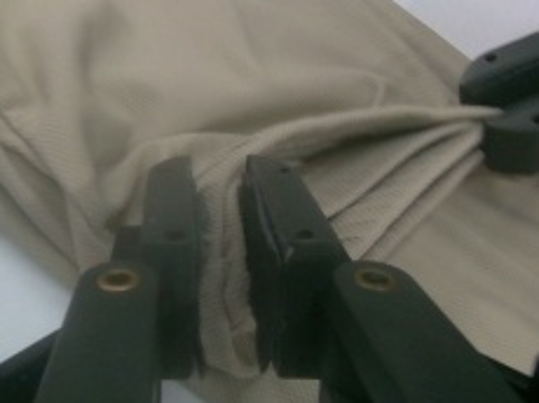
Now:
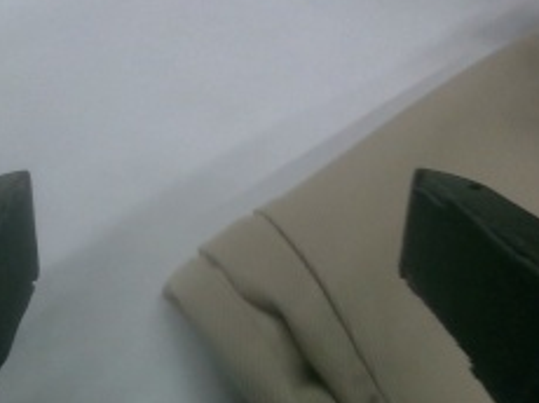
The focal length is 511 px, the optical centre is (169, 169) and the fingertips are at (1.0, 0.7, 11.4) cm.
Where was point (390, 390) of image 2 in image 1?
[142, 237]
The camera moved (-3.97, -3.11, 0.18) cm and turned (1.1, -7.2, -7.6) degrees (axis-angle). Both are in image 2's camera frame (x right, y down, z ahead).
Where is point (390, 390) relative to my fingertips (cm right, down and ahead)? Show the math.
In image 1: (142, 237)
Lens distortion: small
Without the rotation = (142, 237) rotated by (-1.1, 7.2, 7.6) degrees = (197, 247)
Parallax in x = 197 − 390 = -193 px
Pixels from centre = 197 − 169 = 28 px
Depth = (focal length × move right − pixels from centre × move ahead) ÷ parallax = (511 × (-3.97) − 28 × 0.18) ÷ (-193) = (-2028.67 − 5.04) ÷ (-193) = -2033.71 ÷ (-193) = 10.5 cm
Right of the camera = (x − centre x) × depth ÷ focal length = (390 − 169) × 10.5 ÷ 511 = 4.5 cm
Down from the camera = (y − centre y) × depth ÷ focal length = (390 − 169) × 10.5 ÷ 511 = 4.5 cm
From the fingertips = (right, down, depth) − fingertips = (4.5, 4.5, 10.5) − (1.0, 0.7, 11.4) = (3.5, 3.8, -0.9) cm
Between the fingers? no
